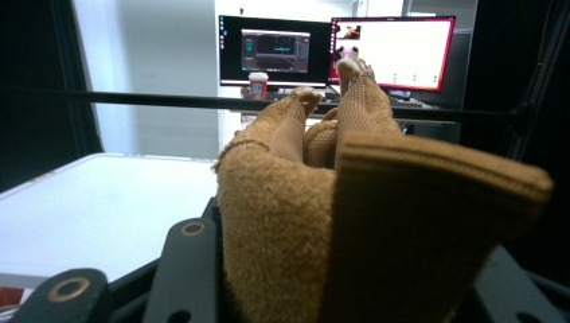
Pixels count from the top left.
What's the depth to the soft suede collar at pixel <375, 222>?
2 in
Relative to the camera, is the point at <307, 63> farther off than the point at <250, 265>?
yep
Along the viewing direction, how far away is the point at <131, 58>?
61 in
